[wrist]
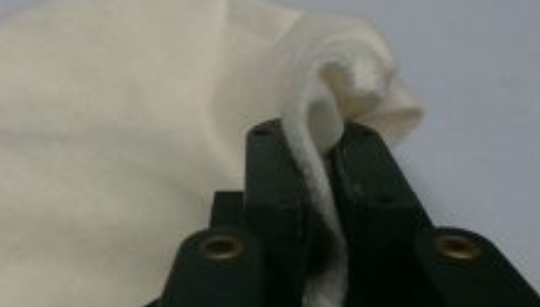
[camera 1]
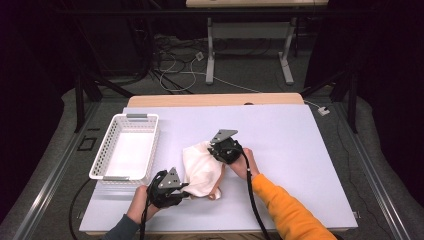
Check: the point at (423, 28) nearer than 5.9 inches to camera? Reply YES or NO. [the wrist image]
NO.
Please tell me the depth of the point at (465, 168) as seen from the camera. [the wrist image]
6.8 inches.
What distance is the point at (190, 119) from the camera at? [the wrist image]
4.8 inches.
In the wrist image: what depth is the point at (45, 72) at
4.8 inches.
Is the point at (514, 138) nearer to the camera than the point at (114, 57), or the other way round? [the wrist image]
The point at (114, 57).
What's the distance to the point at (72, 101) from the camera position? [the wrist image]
4.7 inches.
